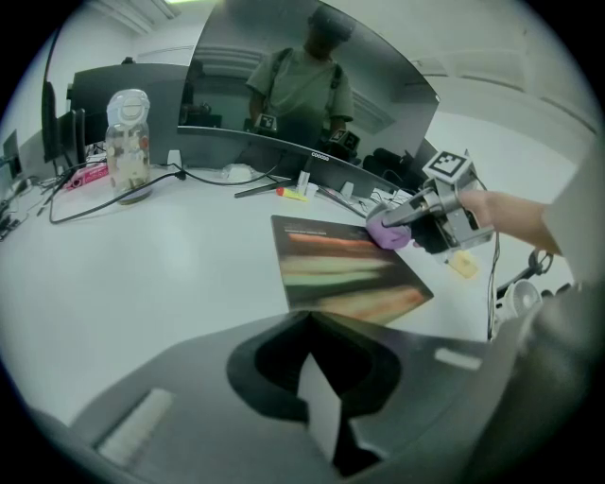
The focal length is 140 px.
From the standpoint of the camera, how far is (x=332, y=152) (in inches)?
12.08

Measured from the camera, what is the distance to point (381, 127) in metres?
0.279

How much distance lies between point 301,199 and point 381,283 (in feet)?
0.837

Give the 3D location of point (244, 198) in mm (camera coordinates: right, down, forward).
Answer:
(-121, -87, 266)

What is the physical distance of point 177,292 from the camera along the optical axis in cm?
9.4

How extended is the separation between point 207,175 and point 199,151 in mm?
79

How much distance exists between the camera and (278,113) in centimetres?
22.5

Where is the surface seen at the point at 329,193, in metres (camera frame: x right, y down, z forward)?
(0.070, -0.137, 0.391)

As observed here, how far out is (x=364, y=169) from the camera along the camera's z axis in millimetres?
355

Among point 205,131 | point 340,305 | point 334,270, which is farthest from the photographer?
point 205,131

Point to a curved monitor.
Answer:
(285, 105)

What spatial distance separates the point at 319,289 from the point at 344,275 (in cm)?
4.4

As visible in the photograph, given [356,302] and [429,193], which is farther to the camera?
[429,193]

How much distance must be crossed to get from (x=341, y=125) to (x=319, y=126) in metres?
0.055

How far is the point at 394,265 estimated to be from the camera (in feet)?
0.731

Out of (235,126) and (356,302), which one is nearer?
(356,302)

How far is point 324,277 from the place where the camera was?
0.516ft

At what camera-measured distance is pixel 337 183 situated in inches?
18.74
